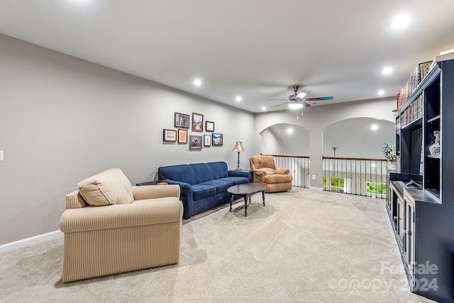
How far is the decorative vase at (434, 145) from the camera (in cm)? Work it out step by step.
Edge pixels: (435, 130), (434, 155)
Physical span ≈ 21.9 cm
Span in pixels = √((435 - 434)² + (155 - 130)²) = 25 px
Focal length ≈ 200 px
Depth = focal length · physical span / span in pixels = 200 · 21.9 / 25 = 175.2 cm
